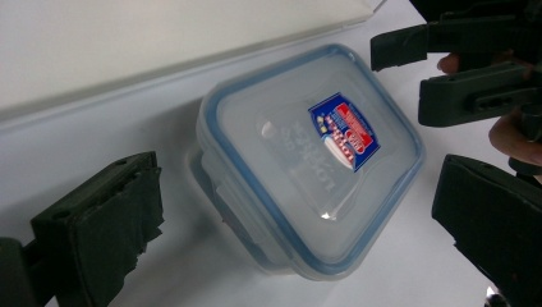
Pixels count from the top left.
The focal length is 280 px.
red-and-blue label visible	Yes.
